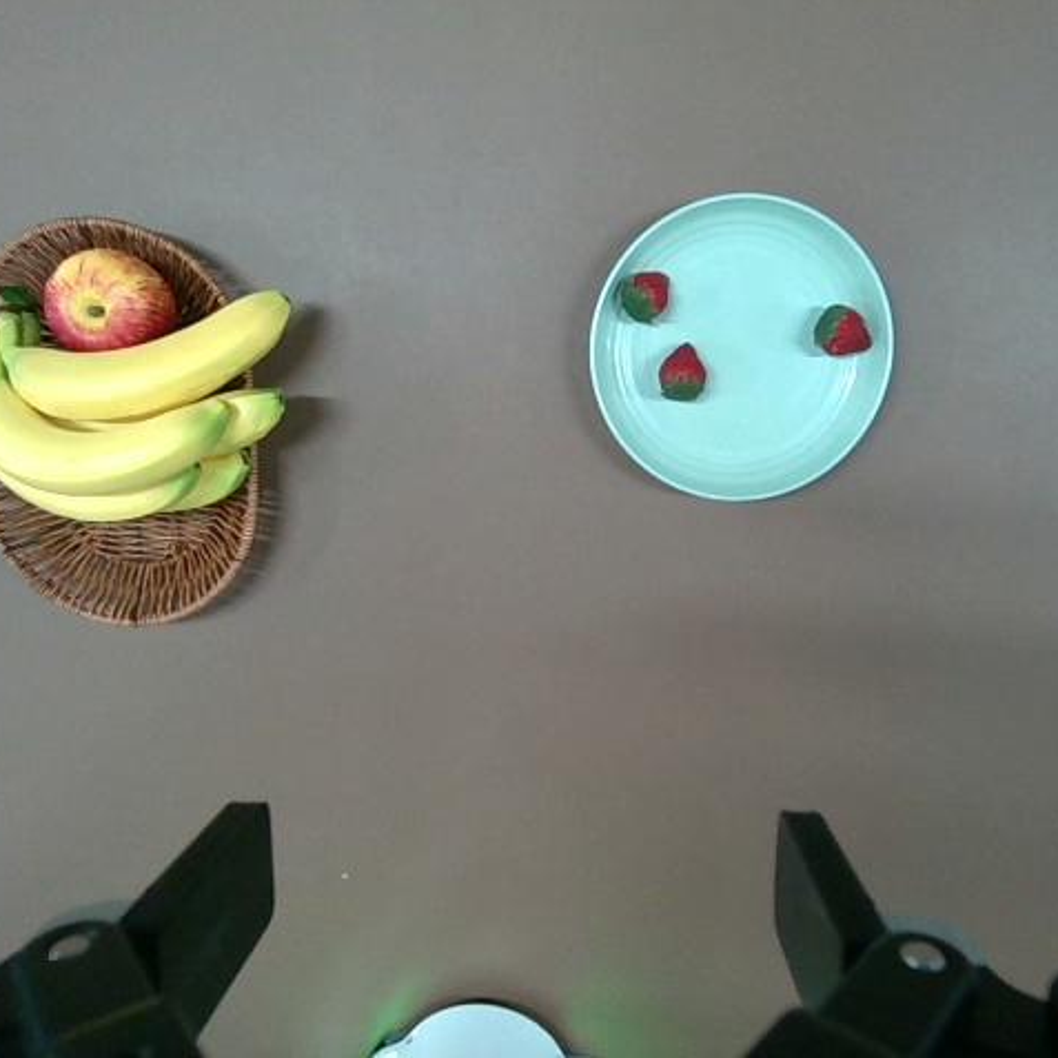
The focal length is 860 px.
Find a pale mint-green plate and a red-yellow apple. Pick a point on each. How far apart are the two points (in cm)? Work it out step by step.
Pale mint-green plate: pixel (750, 435), depth: about 59.3 cm
Red-yellow apple: pixel (109, 298), depth: about 53.2 cm
Difference in the image plane: about 41.9 cm
Depth difference = 59.3 - 53.2 = 6.1 cm
Straight-line distance = sqrt(difference in the image plane^2 + depth difference^2) = sqrt(41.9^2 + 6.1^2) = 42.3 cm
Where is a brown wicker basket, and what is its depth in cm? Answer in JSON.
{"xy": [118, 571], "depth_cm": 62.9}
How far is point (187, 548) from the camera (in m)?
0.628
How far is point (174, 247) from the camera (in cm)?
56.0
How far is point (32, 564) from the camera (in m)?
0.614
